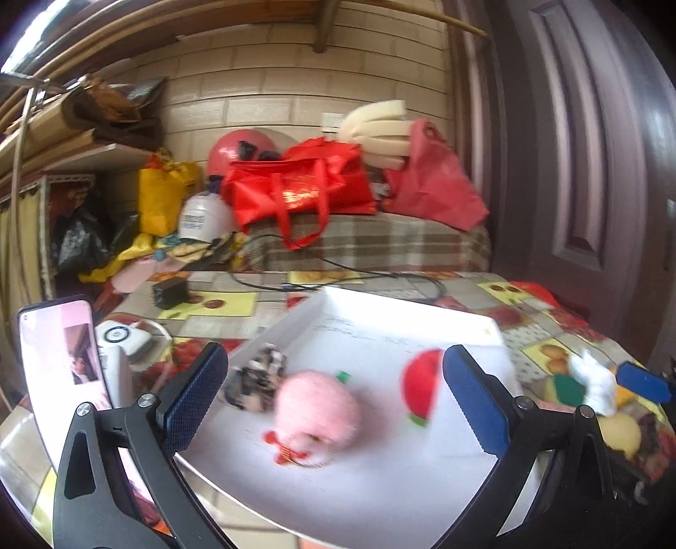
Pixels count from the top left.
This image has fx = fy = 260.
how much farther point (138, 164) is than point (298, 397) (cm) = 49
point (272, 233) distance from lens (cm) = 66
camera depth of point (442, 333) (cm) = 32
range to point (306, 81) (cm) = 83
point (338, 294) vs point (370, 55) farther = point (370, 55)
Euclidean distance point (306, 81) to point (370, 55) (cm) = 32
